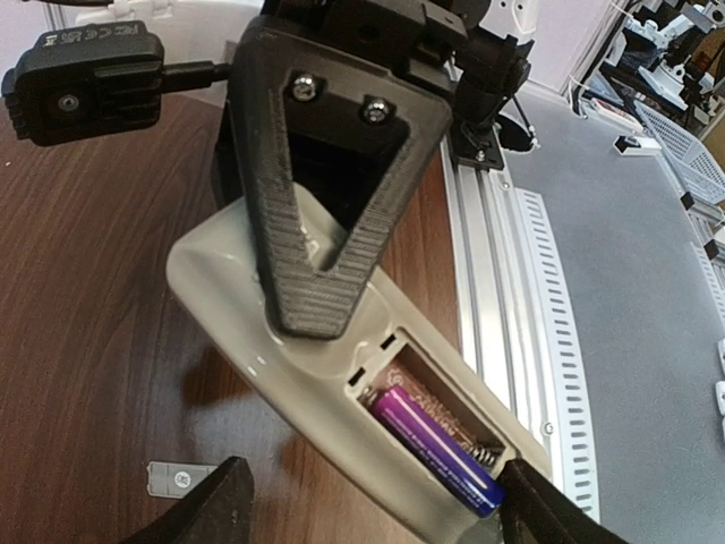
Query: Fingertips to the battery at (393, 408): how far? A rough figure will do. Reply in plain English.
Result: It's 0.02 m.
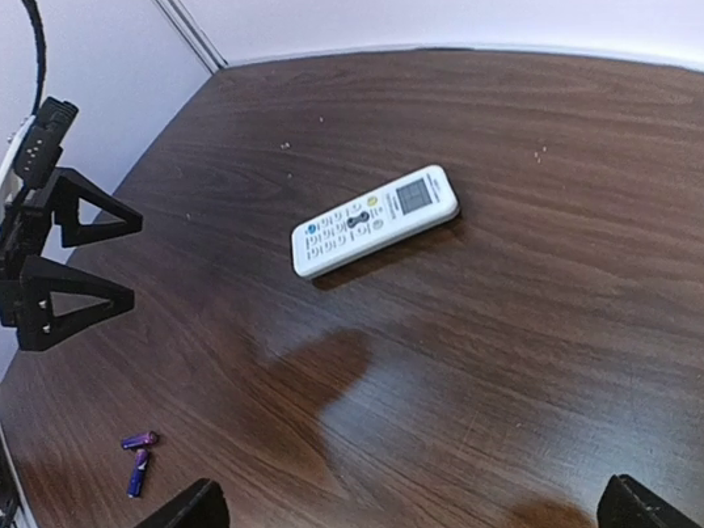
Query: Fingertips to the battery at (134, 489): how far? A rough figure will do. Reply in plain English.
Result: It's 0.33 m.
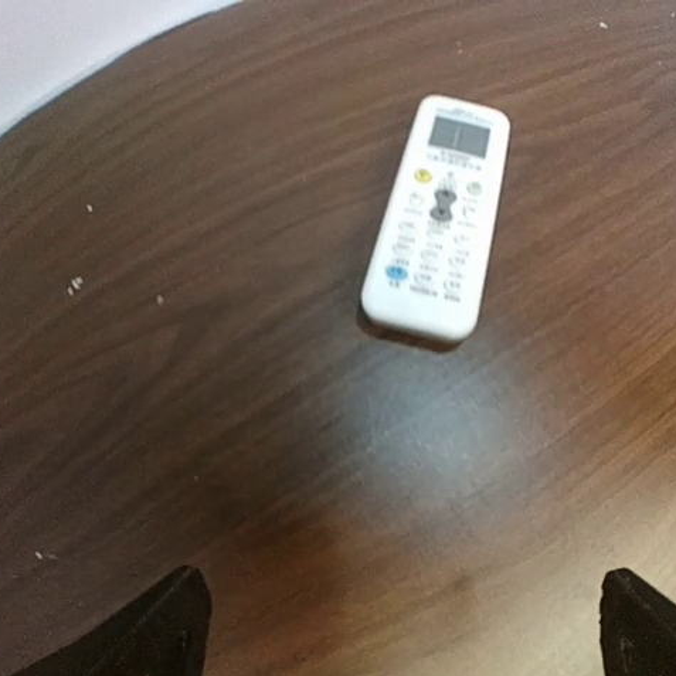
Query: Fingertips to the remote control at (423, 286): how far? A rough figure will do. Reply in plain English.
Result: It's 0.13 m.
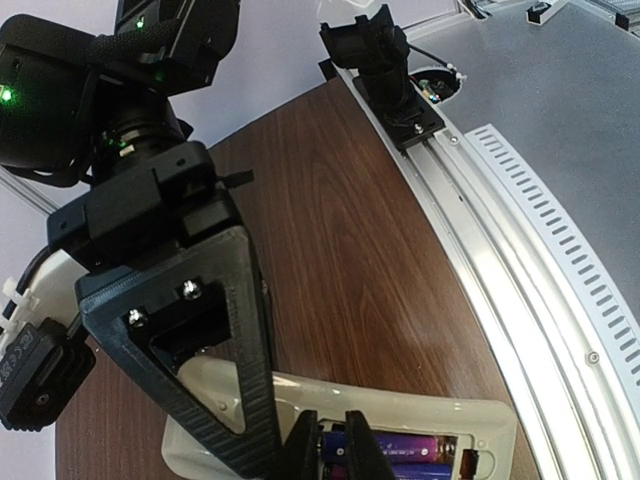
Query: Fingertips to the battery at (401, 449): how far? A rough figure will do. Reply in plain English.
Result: It's 0.03 m.
